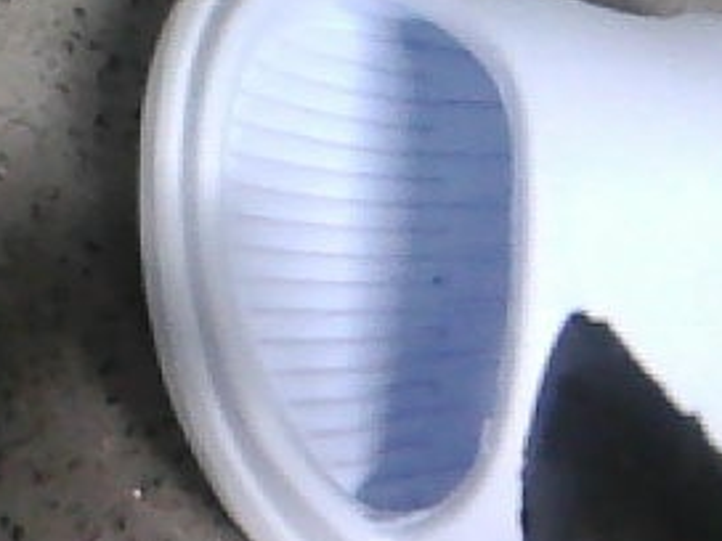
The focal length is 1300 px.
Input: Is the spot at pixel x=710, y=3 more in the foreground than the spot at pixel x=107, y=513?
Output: No
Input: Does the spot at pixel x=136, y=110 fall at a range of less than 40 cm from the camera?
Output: Yes
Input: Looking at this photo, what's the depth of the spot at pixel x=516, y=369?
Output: 18.4 cm
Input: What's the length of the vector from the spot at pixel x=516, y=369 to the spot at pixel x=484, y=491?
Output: 1.8 cm
